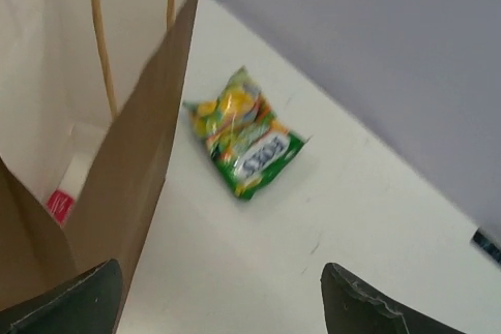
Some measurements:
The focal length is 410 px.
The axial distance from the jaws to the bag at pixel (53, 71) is 22.5cm.
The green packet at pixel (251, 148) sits 38.1cm from the gripper's fingertips.
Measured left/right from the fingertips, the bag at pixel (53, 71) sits 14.8cm left.
